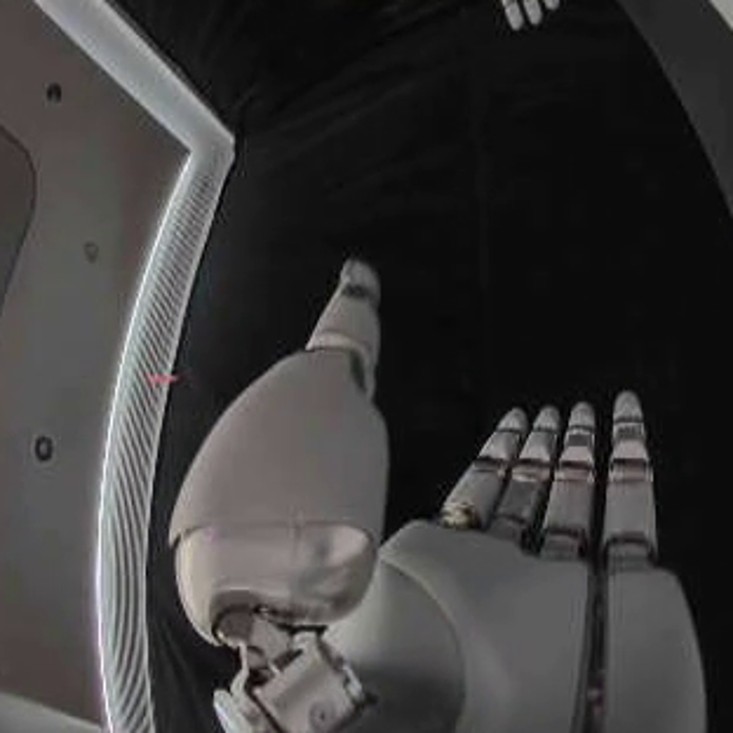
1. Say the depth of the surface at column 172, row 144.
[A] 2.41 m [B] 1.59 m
B
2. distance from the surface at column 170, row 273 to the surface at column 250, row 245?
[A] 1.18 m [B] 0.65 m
B
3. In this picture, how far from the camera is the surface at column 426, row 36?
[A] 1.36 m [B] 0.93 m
B
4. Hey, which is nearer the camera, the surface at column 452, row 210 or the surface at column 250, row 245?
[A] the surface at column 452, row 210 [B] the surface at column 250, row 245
A
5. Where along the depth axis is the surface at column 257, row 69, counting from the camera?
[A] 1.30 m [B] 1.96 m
A
